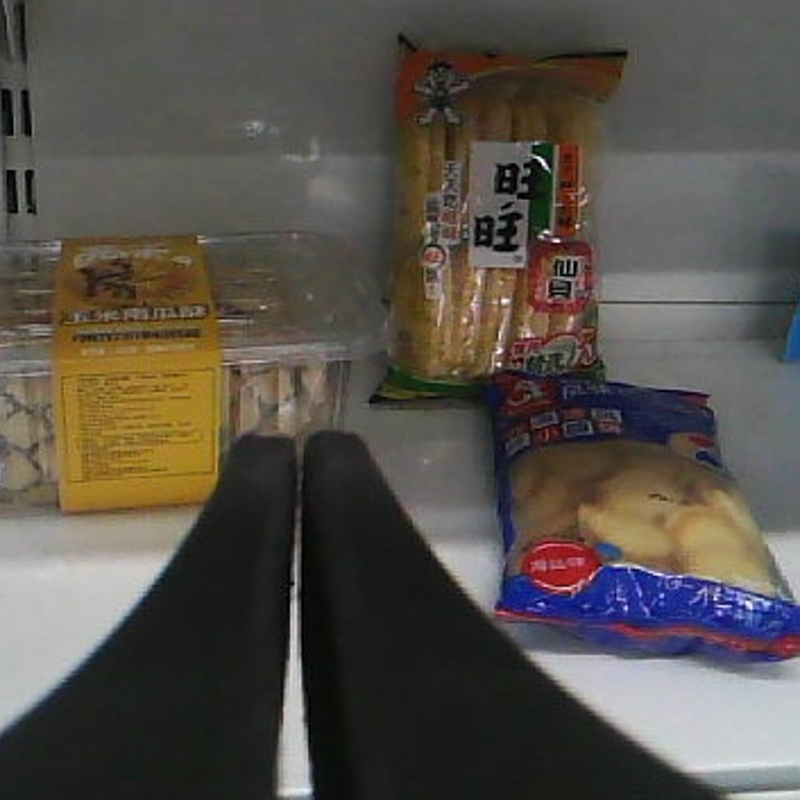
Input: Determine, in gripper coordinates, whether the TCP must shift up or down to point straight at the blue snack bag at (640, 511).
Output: down
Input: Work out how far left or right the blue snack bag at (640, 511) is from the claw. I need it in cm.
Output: 14.7 to the right
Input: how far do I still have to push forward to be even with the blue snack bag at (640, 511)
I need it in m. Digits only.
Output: 0.298
